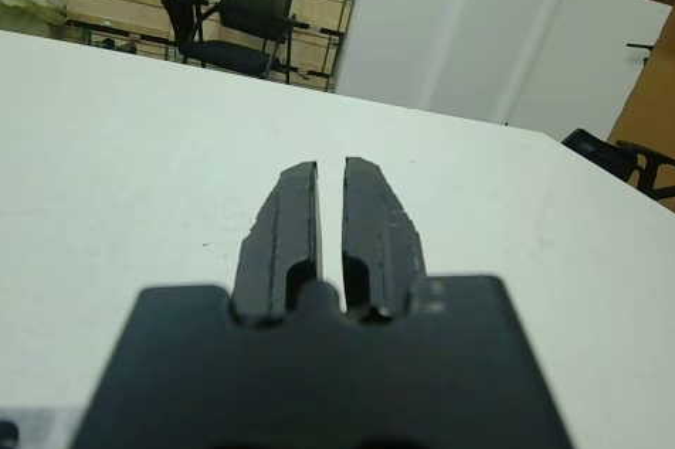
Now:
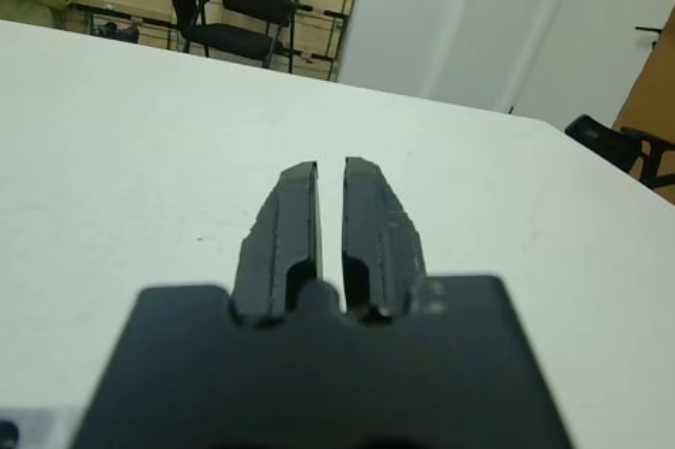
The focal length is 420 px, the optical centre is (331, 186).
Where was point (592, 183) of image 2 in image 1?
[593, 192]
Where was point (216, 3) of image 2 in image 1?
[213, 20]
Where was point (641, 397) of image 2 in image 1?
[658, 404]
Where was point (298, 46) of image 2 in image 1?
[295, 62]
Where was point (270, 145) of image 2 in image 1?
[270, 152]
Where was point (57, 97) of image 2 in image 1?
[55, 104]
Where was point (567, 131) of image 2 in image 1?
[565, 143]
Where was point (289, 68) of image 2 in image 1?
[287, 83]
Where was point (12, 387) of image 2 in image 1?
[3, 394]
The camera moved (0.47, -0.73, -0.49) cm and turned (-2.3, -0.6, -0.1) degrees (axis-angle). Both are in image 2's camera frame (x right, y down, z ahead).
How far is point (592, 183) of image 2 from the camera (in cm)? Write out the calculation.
In image 1: (593, 192)
Lens distortion: small
Without the rotation = (593, 192) rotated by (2.3, 0.6, 0.1) degrees = (599, 176)
Parallax in x = 599 - 592 = 7 px, too small to triangulate
Depth ≈ 46.1 cm
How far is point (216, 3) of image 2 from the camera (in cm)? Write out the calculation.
In image 1: (213, 20)
Lens distortion: small
Without the rotation = (213, 20) rotated by (2.3, 0.6, 0.1) degrees = (216, 0)
Parallax in y = 0 - 3 = -3 px, too small to triangulate
Depth ≈ 229.2 cm
